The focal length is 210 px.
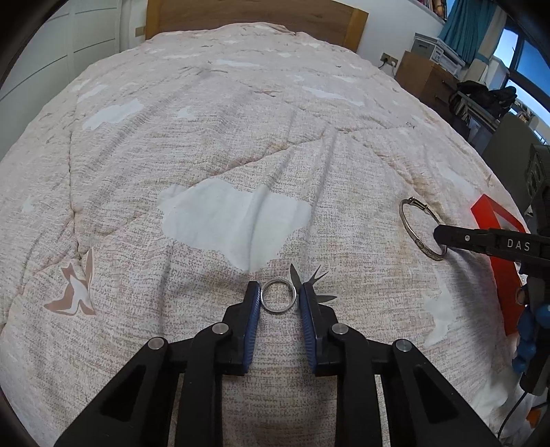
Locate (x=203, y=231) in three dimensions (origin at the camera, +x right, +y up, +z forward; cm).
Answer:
(-4.4, 0.1, 11.7)

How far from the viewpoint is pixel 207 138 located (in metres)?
0.169

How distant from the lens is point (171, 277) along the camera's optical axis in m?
0.098

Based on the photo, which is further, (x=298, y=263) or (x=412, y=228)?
(x=412, y=228)

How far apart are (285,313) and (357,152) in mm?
183

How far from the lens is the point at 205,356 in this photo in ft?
0.199

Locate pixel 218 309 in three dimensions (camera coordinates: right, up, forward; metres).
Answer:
(-0.029, -0.037, 0.095)

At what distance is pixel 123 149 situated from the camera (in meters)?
0.148

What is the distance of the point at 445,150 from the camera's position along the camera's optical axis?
0.348 meters

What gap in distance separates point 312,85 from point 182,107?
282mm

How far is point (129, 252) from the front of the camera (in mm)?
100

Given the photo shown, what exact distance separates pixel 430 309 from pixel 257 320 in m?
0.123

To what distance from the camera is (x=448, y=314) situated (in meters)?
0.117

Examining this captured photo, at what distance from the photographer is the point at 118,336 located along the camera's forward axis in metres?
0.074

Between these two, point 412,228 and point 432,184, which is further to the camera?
point 432,184

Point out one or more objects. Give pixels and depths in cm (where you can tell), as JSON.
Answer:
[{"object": "small silver ring", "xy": [277, 296]}, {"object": "wooden dresser", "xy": [426, 75]}, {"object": "wooden headboard", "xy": [254, 17]}, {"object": "quilt", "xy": [240, 137], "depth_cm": 17.7}]

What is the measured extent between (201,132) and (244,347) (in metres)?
0.181

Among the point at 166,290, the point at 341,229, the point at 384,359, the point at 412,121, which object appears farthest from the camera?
the point at 412,121
